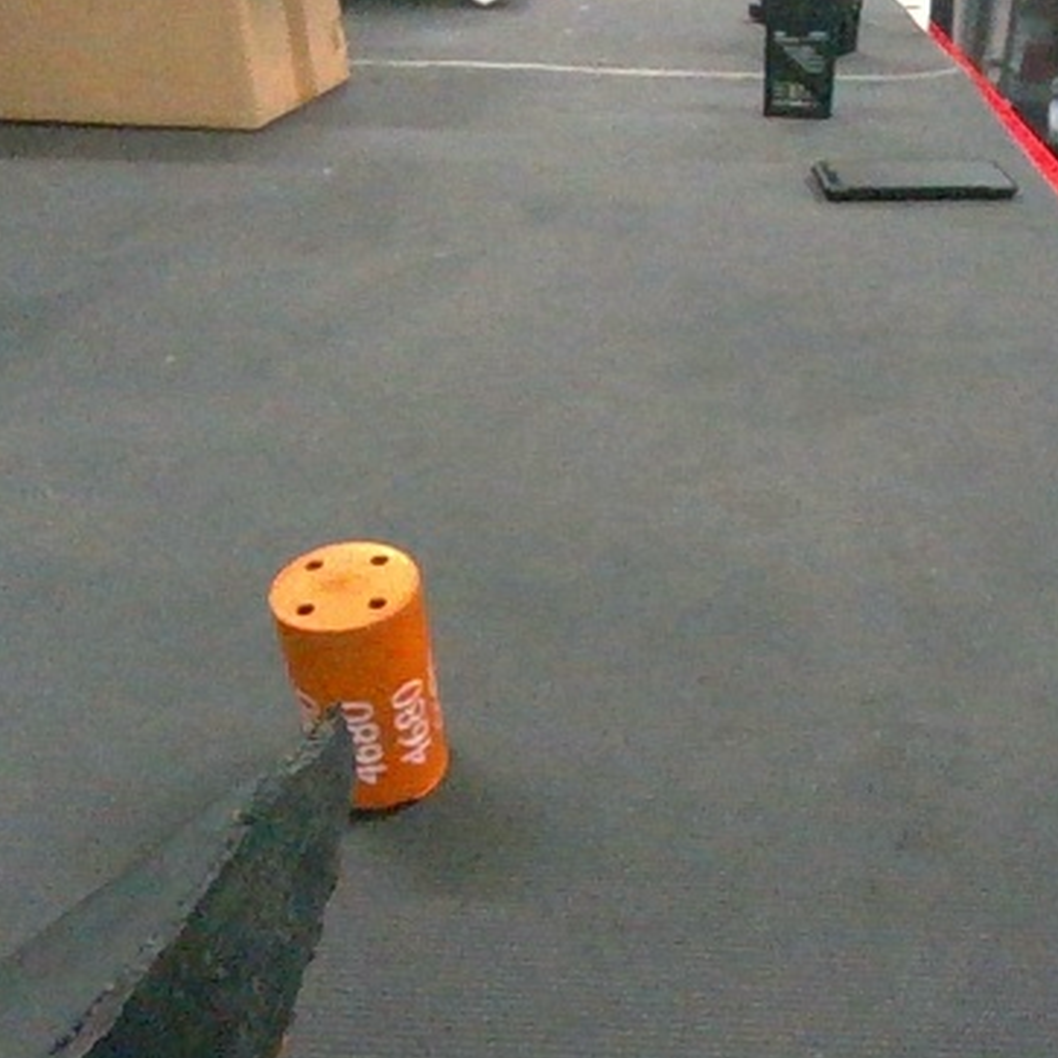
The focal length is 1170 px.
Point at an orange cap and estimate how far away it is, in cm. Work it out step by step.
Position in the image: (362, 674)
Edge pixels: (335, 543), (389, 808)
Size in the image = √((389 - 335)² + (808 - 543)²) = 270 px
Actual size ≈ 8.8 cm
Distance = focal length × actual size / size in the image = 1170 × 8.8 / 270 = 38.1 cm
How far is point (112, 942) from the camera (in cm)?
7.4
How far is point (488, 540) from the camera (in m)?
0.53
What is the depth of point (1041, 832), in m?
0.38
